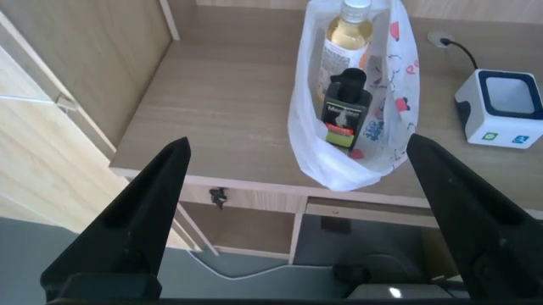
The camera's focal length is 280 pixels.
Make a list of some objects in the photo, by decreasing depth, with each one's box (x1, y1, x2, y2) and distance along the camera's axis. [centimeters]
- white plastic bag: [288, 0, 420, 191]; 46.9 cm
- clear bottle of yellow liquid: [316, 0, 373, 101]; 40.3 cm
- black bottle: [321, 68, 372, 150]; 39.8 cm

